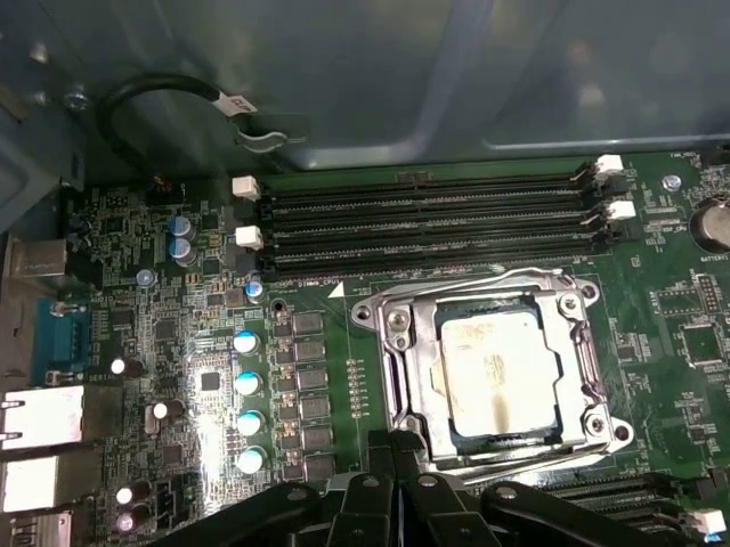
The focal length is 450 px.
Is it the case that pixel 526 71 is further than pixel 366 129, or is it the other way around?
pixel 366 129

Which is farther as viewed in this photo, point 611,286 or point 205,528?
point 611,286

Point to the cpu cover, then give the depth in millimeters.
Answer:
(574, 342), 175 millimeters

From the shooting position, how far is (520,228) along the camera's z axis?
0.189 m

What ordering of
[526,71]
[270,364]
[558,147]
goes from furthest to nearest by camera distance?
[558,147], [270,364], [526,71]

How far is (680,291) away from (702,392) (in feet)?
0.138

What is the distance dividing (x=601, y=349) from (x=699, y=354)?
42mm

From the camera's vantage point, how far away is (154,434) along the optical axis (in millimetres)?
160

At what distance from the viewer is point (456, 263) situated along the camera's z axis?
18.5cm

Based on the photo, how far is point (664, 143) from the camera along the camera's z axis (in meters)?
0.203

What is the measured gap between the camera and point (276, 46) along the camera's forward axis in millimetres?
130

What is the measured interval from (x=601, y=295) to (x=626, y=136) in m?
0.072

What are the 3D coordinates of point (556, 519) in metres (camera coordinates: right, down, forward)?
(0.041, 0.051, 0.096)

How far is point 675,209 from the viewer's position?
0.200 metres

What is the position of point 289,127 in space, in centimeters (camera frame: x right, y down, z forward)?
(-2.7, -5.7, 16.9)

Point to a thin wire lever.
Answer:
[493,279]

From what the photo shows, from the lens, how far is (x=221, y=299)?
175 mm

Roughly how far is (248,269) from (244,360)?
0.036 metres

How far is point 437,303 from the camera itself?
0.578ft
